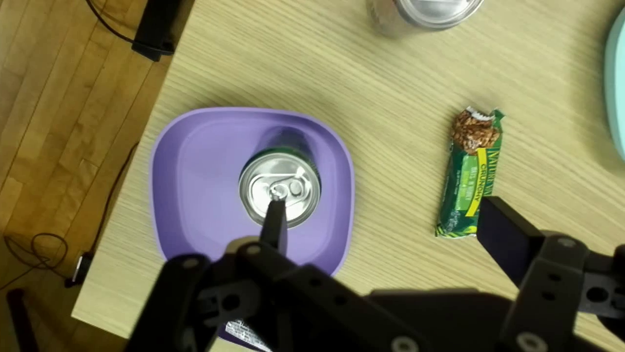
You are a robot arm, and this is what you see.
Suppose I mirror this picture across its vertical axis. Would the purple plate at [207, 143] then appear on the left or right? Right
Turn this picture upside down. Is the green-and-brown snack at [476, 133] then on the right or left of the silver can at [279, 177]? Left
